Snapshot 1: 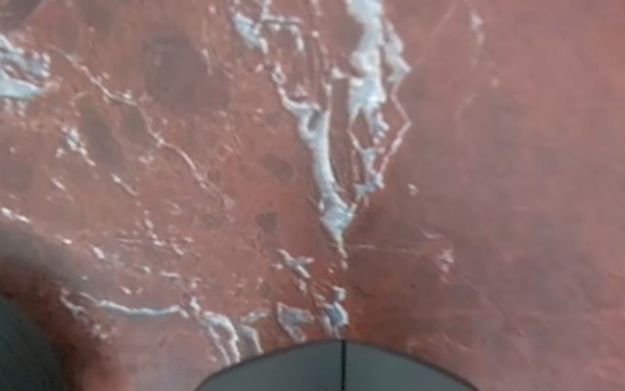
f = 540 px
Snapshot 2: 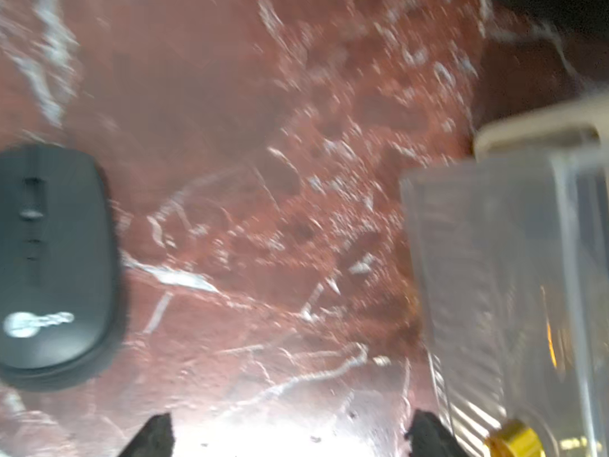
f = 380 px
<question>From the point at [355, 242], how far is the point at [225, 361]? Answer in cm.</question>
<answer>9.6 cm</answer>
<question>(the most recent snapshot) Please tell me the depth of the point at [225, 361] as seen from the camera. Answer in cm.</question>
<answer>20.2 cm</answer>
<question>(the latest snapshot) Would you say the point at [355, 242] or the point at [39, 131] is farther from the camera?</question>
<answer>The point at [355, 242]</answer>
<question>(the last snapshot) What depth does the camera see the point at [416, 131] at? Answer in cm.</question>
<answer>24.1 cm</answer>
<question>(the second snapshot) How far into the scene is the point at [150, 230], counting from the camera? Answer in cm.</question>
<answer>18.6 cm</answer>
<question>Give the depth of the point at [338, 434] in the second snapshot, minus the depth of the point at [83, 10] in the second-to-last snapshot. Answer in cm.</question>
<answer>10.6 cm</answer>
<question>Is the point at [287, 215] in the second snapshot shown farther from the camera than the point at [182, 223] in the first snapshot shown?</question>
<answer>Yes</answer>
